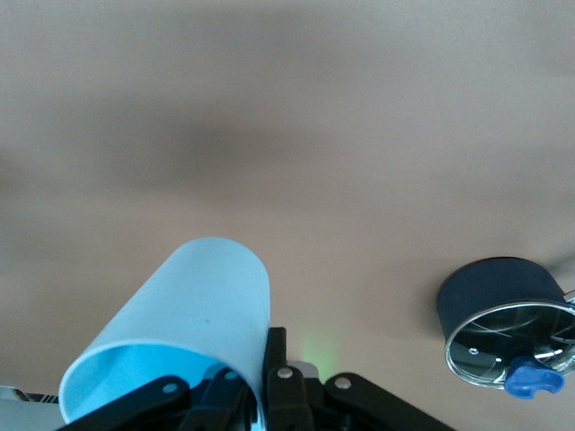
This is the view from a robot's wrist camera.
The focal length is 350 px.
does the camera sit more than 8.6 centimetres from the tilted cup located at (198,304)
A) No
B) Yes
B
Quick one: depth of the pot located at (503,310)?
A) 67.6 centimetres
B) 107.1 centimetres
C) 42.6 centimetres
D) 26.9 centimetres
C
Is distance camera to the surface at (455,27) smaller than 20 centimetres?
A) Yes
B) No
B
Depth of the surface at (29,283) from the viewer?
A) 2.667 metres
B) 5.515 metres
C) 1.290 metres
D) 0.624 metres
D
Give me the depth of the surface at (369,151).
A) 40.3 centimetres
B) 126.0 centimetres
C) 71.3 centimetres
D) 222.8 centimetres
A
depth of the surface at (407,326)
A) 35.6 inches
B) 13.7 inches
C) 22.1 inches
C
